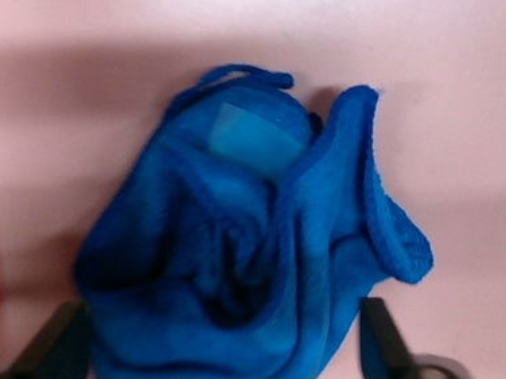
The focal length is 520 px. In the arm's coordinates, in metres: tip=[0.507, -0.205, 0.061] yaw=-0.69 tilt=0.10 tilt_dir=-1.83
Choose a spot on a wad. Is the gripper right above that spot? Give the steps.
Wad: at (241, 256)
Where the gripper would land: (224, 258)
Offset right in the picture ≈ 0.007 m
Offset up in the picture ≈ 0.003 m
Picture right, in the arm's axes = (cos(yaw), sin(yaw)) = (cos(-0.69), sin(-0.69)) = (0.771, -0.637)
Picture up, in the arm's axes = (-sin(yaw), cos(yaw)) = (0.637, 0.771)
Move = offset right * picture right + offset up * picture up = 0.007 * (0.771, -0.637) + 0.003 * (0.637, 0.771) = (0.007, -0.002) m
Goal = tip + move = (0.507, -0.205) + (0.007, -0.002) = (0.514, -0.207) m
Distance to move = sqrt(0.007^2 + (-0.002)^2) = 0.007 m
Lined up (within 0.02 m)? 0.007 < 0.02, so yes
